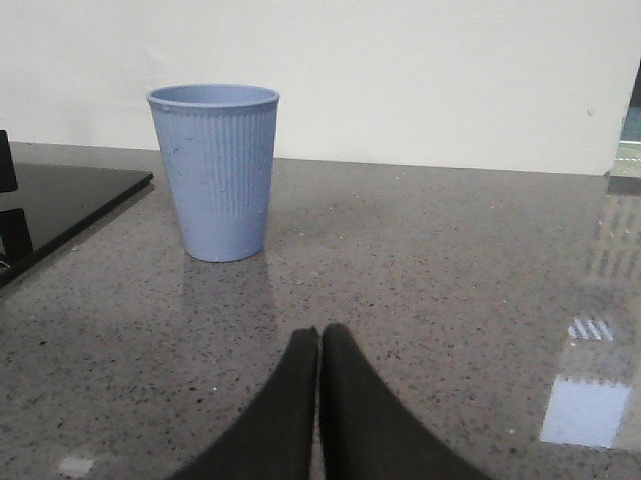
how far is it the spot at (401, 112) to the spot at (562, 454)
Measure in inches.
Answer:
15.9in or so.
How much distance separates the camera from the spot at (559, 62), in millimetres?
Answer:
Maybe 500mm.
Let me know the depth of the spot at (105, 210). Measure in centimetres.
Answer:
I'd estimate 40.6cm.
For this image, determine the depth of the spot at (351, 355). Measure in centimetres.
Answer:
I'd say 9.1cm.
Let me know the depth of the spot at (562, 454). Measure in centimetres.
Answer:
About 19.5cm.
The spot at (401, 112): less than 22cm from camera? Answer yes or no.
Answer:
no
